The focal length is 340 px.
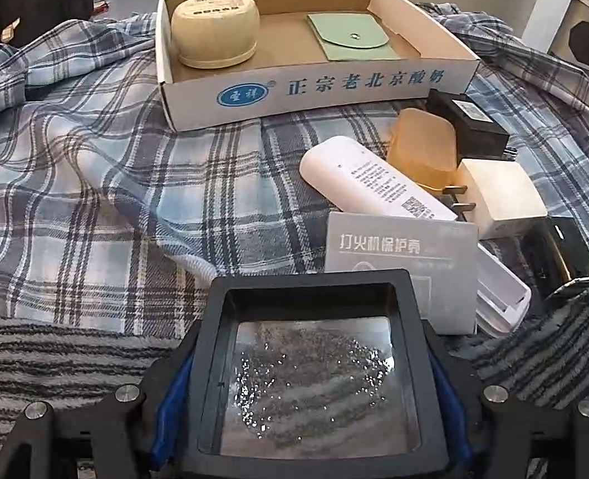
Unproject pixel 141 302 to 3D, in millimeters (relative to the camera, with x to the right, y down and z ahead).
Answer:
(-71, 29, 146)

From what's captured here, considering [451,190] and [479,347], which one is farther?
[451,190]

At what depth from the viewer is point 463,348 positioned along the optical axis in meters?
0.12

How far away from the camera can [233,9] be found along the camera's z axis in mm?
219

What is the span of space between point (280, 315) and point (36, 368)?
109 millimetres

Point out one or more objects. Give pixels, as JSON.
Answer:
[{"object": "black-framed square lens", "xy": [312, 378]}]

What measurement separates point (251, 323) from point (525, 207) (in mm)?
161

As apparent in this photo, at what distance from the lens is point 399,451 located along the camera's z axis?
70mm

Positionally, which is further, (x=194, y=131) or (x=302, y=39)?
(x=302, y=39)

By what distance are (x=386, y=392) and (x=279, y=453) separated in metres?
0.03

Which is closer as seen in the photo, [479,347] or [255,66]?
[479,347]

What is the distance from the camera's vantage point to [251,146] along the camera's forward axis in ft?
0.65

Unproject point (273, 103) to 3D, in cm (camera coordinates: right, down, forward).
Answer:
(-1.4, -8.8, 20.8)

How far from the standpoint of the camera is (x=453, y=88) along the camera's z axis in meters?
0.24

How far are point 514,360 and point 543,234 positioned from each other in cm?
7.7

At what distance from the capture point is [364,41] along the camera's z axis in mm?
280

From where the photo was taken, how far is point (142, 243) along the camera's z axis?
163mm

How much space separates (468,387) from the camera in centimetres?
7.3
